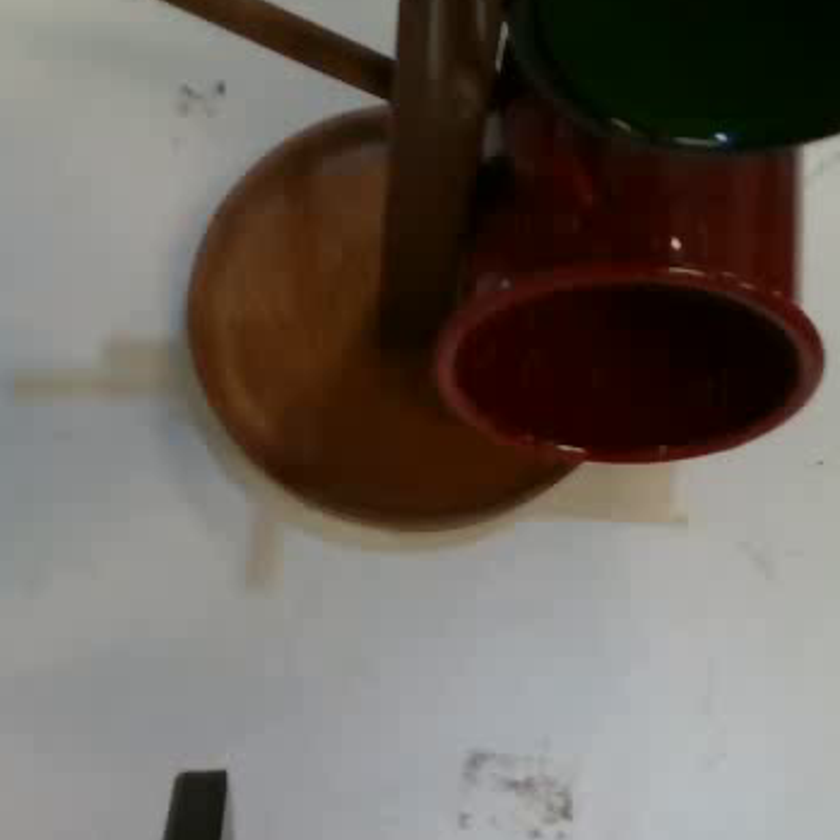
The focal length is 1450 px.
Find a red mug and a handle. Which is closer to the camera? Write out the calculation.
Red mug: at (634, 330), depth ≈ 43.6 cm
Handle: at (261, 20), depth ≈ 34.7 cm
Compare the depths: 34.7 < 43.6
Answer: handle
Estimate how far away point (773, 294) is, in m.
0.351
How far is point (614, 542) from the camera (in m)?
0.464
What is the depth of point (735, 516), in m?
0.463
